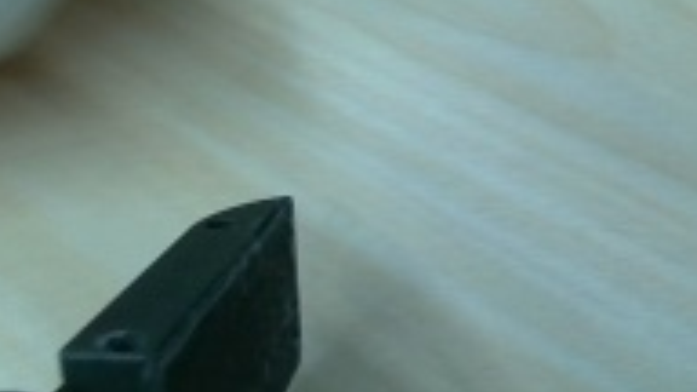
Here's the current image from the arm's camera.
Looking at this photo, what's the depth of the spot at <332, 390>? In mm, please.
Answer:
108 mm.
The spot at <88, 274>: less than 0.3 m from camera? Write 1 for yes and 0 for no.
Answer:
1
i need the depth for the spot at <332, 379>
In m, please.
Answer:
0.11 m.
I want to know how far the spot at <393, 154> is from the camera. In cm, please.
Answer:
12 cm.
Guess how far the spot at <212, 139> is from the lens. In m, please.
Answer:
0.13 m.
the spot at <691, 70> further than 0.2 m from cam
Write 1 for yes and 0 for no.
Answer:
0
